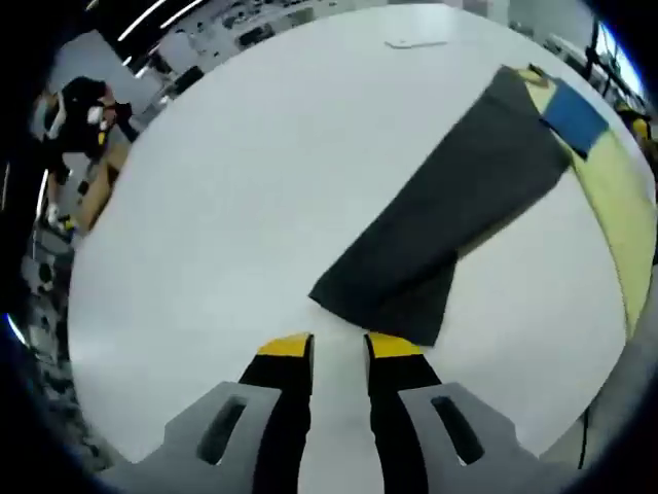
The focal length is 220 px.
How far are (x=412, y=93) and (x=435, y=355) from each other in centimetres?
29.2

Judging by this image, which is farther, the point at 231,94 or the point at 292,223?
the point at 231,94

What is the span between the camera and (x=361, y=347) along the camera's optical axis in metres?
0.145

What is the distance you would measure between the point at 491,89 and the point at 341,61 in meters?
0.263

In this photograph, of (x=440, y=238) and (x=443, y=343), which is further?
(x=440, y=238)

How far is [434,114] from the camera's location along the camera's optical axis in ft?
0.669

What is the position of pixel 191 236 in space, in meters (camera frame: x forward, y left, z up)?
(0.240, 0.193, 0.008)

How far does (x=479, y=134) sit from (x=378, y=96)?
0.453ft

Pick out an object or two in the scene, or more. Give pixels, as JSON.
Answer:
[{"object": "template", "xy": [618, 196]}]

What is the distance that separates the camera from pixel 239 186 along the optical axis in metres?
0.246

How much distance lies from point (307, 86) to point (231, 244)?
0.914ft

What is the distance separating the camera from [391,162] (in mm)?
197

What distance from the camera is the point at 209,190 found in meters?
0.264

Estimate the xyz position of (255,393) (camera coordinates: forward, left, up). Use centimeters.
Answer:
(5.6, 2.8, -5.0)

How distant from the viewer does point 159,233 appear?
10.69 inches

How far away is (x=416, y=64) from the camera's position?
0.248m

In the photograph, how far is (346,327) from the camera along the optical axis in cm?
15.3

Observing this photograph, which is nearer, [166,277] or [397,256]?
[397,256]
